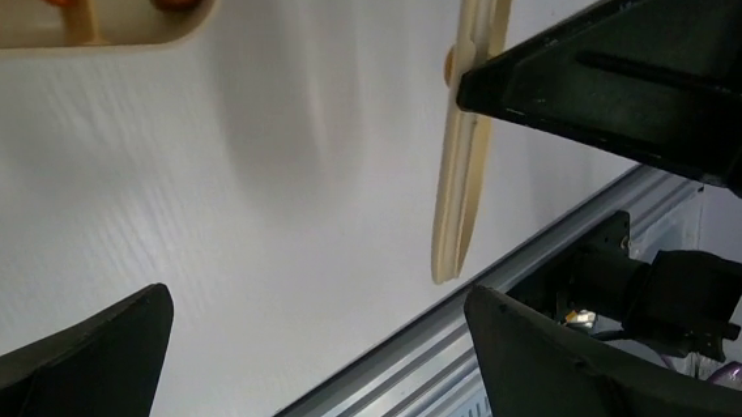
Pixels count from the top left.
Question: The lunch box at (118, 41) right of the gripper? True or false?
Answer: false

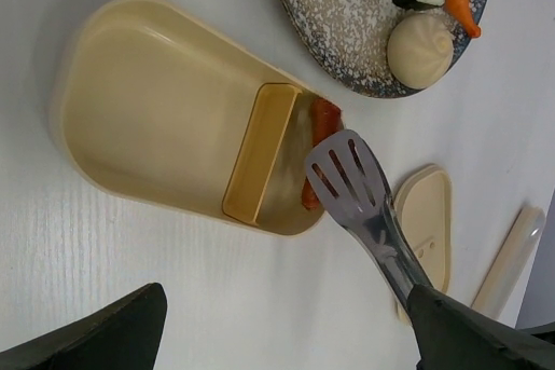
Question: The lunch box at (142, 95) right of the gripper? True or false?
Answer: false

